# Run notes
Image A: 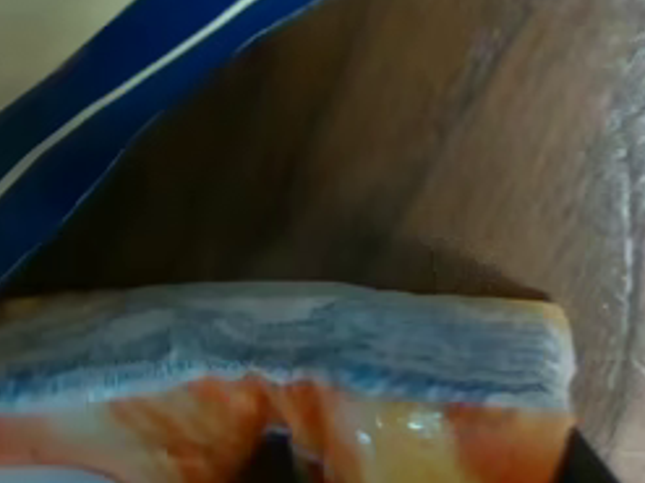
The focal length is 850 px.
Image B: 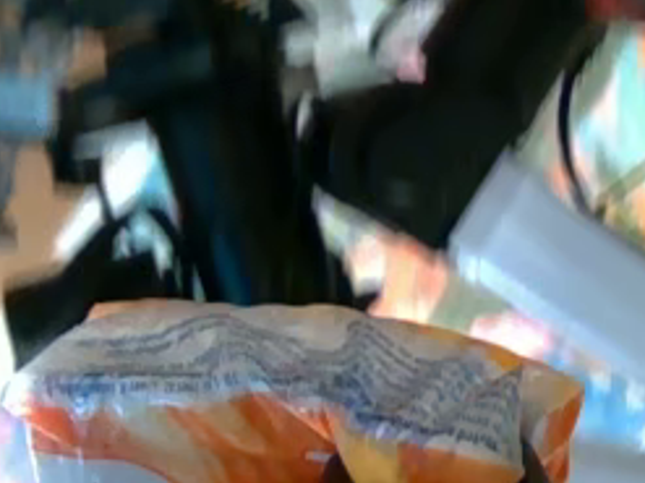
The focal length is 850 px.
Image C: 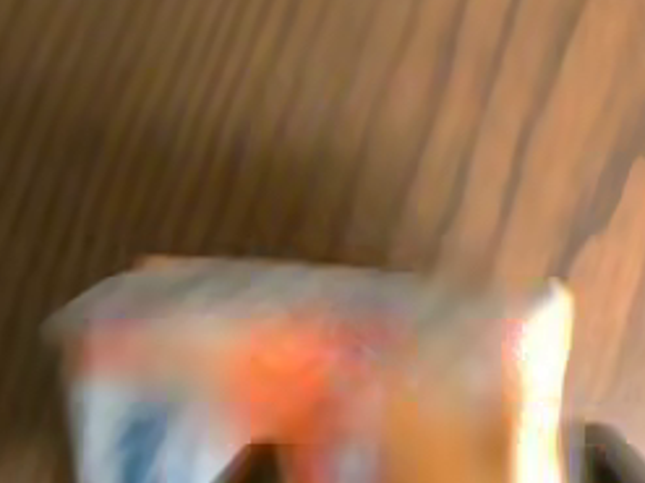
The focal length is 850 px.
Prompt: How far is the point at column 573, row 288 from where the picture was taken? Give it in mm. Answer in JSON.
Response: {"estimate_mm": 162}

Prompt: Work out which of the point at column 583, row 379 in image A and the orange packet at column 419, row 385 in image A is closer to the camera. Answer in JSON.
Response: {"estimate": "orange packet at column 419, row 385 in image A"}

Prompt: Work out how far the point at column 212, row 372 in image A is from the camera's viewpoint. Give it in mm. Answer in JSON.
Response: {"estimate_mm": 87}

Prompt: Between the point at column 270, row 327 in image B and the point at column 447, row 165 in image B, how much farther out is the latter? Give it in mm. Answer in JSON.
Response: {"estimate_mm": 227}

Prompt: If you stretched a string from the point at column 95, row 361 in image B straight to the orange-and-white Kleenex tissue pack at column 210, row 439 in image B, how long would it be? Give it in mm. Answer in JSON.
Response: {"estimate_mm": 18}

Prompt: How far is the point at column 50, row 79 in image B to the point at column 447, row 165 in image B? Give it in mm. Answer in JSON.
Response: {"estimate_mm": 172}

